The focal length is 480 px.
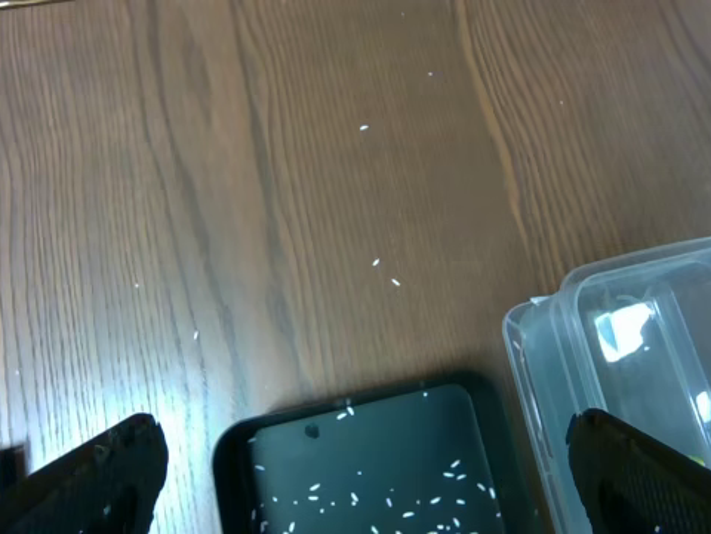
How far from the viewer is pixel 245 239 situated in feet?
1.180

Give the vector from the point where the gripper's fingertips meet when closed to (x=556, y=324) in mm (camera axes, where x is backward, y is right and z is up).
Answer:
(-171, 112, 2)

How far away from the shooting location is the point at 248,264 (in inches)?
14.01

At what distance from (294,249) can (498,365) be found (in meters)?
0.173

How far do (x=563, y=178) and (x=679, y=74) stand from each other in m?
0.155

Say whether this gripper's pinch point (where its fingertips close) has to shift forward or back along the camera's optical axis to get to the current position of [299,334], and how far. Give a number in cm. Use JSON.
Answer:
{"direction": "forward", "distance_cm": 25.1}

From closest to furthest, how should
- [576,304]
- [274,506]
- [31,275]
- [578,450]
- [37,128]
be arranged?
1. [578,450]
2. [576,304]
3. [274,506]
4. [31,275]
5. [37,128]

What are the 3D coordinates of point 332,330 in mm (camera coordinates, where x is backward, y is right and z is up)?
(-349, -16, -45)

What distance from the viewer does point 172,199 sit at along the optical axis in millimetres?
364

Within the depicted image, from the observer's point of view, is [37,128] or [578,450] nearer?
[578,450]

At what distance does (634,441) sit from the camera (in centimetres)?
7.6

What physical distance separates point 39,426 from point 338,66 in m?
0.345

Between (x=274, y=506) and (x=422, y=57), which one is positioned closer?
(x=274, y=506)

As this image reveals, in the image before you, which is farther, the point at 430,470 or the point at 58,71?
the point at 58,71

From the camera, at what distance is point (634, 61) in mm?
415

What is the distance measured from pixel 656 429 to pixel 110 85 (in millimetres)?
490

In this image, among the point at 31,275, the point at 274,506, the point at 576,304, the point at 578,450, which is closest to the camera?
the point at 578,450

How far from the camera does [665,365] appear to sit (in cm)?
35.0

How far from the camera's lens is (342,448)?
330 millimetres

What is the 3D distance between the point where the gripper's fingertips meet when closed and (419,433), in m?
0.257

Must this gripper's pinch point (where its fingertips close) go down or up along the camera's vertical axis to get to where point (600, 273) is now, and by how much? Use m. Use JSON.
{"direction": "up", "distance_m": 0.030}

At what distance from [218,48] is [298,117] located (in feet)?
0.297

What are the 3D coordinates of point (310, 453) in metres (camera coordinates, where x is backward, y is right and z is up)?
(-0.328, -0.031, -0.127)

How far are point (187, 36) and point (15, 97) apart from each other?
140 mm

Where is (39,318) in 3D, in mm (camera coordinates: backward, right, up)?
(-339, -222, -36)

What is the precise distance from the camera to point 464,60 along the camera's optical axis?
405mm

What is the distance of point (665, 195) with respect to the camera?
38.8 cm
